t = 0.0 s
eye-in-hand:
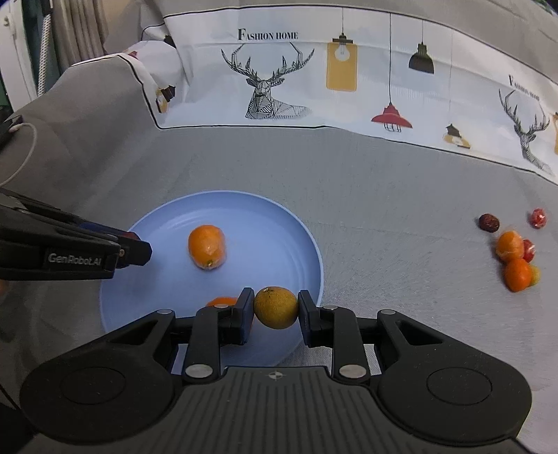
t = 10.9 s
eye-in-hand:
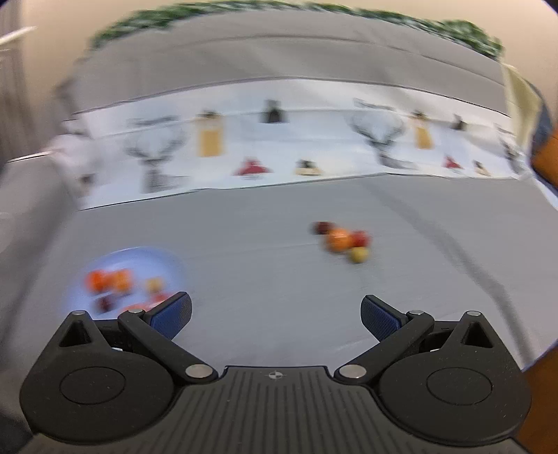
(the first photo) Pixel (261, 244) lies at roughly 9.5 inches from the camera.
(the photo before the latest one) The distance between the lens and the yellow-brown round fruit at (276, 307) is 4.8 inches.
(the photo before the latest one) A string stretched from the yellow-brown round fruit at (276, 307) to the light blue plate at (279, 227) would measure 5.1 inches.
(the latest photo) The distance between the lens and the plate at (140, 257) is 14.7 inches.
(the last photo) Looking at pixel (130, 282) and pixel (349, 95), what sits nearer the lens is pixel (130, 282).
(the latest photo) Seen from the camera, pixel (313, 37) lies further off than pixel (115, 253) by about 7.1 inches.
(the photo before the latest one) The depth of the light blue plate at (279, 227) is 9.7 inches.
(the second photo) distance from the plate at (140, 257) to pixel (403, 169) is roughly 25.2 inches
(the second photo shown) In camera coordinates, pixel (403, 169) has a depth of 24.5 inches.
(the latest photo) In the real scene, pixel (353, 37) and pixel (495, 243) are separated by 24.6 inches, point to point.
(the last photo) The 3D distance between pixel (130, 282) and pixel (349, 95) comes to 25.9 inches.
